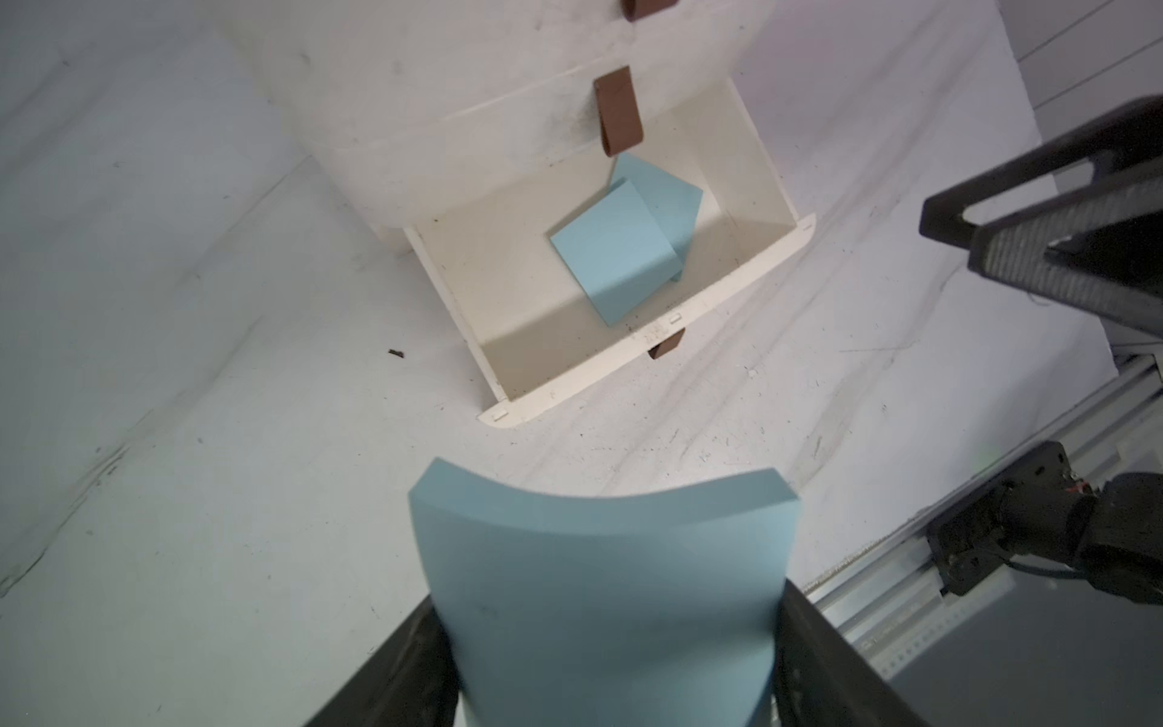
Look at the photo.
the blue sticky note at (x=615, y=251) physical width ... 7.8 cm
